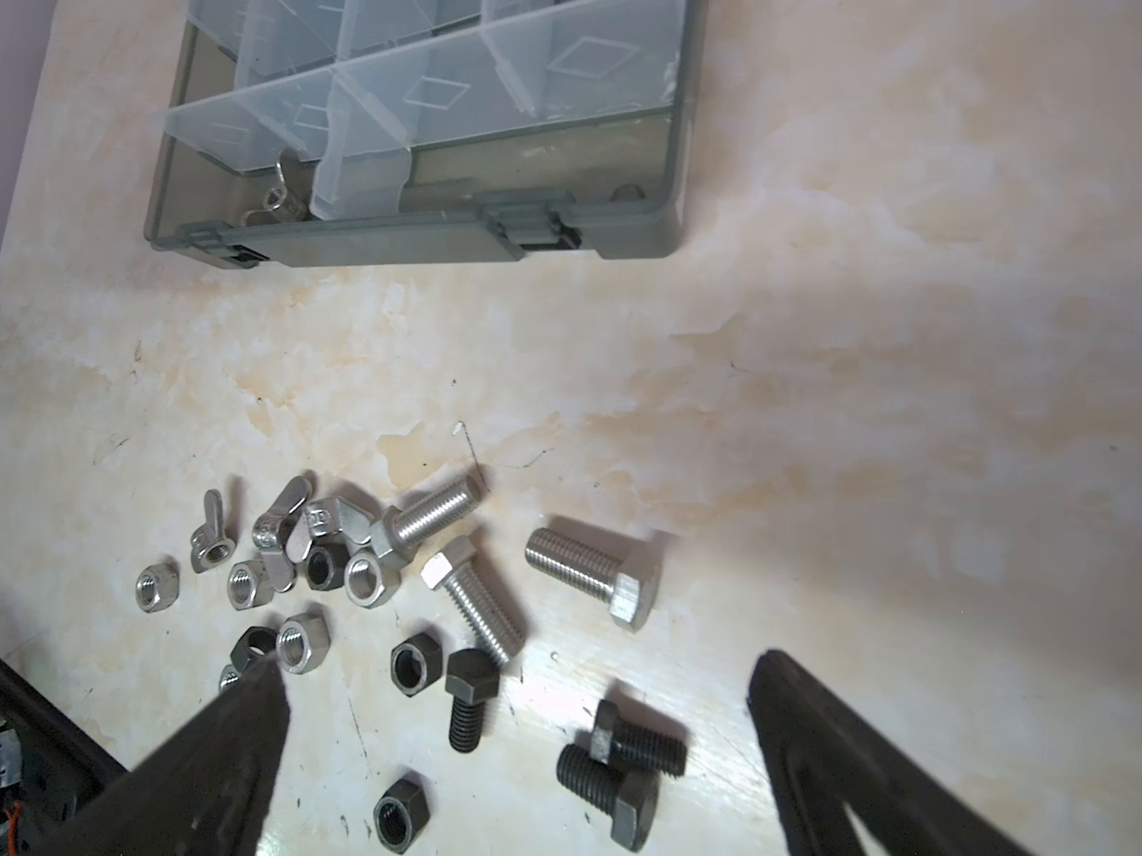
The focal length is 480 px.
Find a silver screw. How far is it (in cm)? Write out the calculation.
Pixel: (445, 572)
Edges: (439, 552), (522, 644)
Apparent span = √((522 − 439)² + (644 − 552)²) = 124 px
Real span ≈ 4.8 cm
Depth = focal length × real span ÷ apparent span = 480 × 4.8 ÷ 124 = 18.6 cm
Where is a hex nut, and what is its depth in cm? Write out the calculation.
Pixel: (417, 658)
Edges: (391, 680), (440, 647)
Apparent span = √((440 − 391)² + (680 − 647)²) = 59 px
Real span ≈ 2.6 cm
Depth = focal length × real span ÷ apparent span = 480 × 2.6 ÷ 59 = 21.2 cm
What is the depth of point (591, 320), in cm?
20.7
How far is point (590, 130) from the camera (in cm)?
21.6
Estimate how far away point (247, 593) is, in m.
0.268
